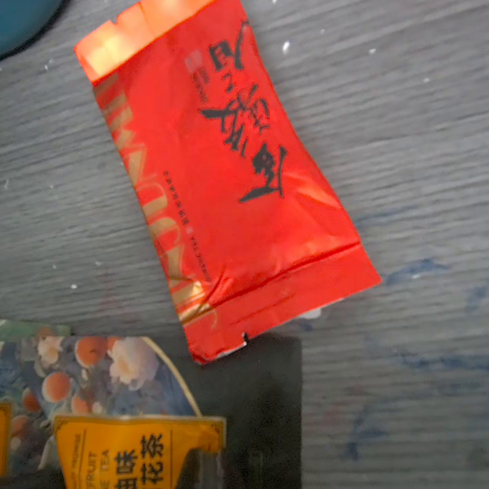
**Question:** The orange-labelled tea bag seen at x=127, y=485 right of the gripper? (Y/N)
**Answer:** N

